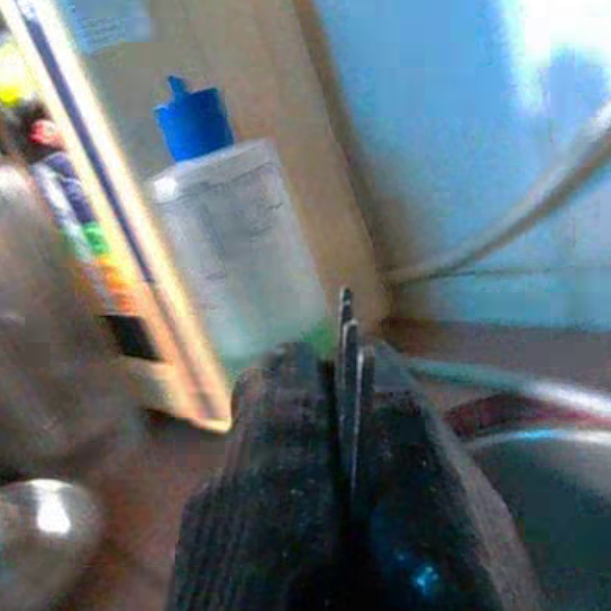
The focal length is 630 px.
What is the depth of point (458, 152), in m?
0.386
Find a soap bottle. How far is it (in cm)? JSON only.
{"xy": [224, 205], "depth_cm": 27.6}
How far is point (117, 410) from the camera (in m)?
0.427
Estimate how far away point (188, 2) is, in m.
0.324
